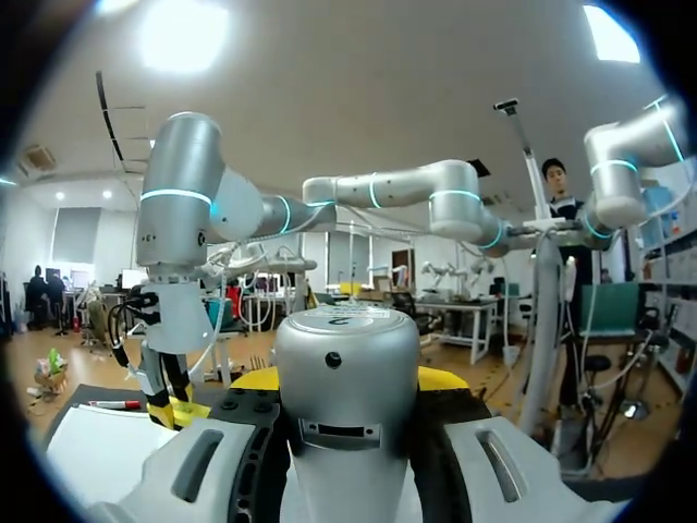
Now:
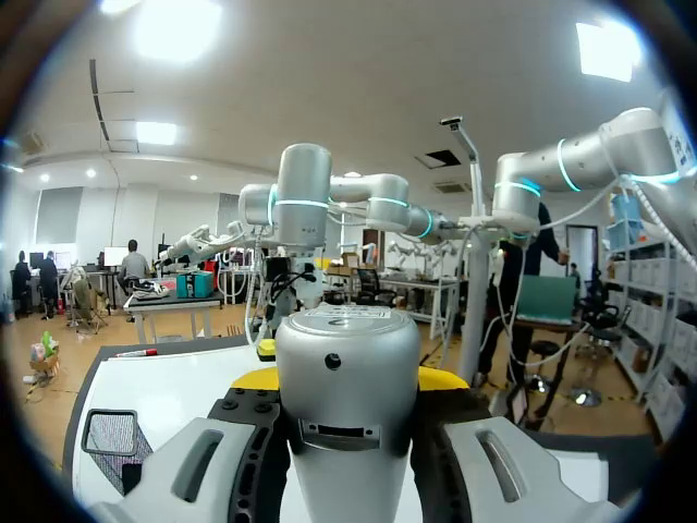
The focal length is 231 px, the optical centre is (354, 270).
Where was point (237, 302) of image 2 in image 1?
[263, 330]
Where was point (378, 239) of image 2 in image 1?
[408, 260]
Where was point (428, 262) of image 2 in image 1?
[464, 281]
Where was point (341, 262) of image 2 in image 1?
[371, 286]
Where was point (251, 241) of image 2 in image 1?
[275, 265]
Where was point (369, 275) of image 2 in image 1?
[402, 298]
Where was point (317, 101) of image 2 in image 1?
[339, 113]
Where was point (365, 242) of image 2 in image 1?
[395, 264]
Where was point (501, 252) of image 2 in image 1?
[572, 259]
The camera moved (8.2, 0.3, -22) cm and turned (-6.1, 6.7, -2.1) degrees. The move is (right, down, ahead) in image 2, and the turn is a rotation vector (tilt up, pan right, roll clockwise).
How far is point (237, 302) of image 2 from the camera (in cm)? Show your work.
In image 1: (263, 330)
Lens distortion: too large to triangulate
Depth ≈ 456.9 cm
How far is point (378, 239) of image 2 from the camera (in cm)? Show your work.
In image 1: (408, 260)
Lens distortion: small
Without the rotation = (408, 260) rotated by (6.1, -6.7, 2.1) degrees = (381, 237)
Shift in x = 381 - 378 = 3 px, too small to triangulate
Depth ≈ 531.6 cm
